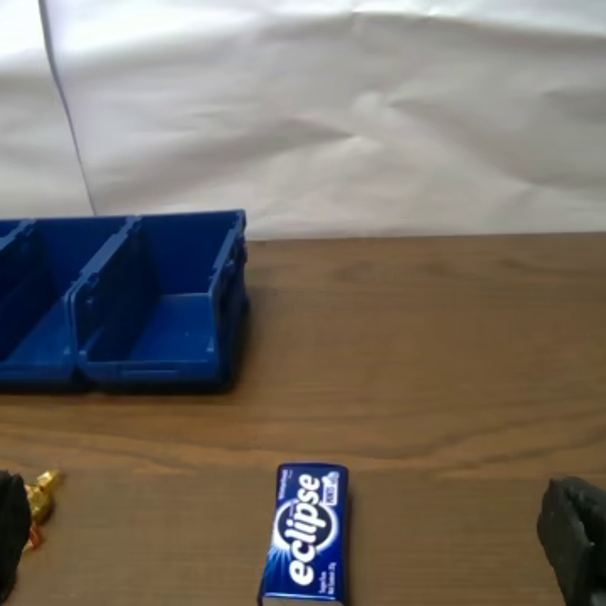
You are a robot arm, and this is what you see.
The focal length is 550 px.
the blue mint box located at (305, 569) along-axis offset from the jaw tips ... 8.1 cm
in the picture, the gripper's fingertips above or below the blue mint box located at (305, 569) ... Above
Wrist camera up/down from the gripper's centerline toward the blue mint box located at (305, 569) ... Down
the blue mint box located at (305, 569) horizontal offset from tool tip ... Right by 0.5 cm
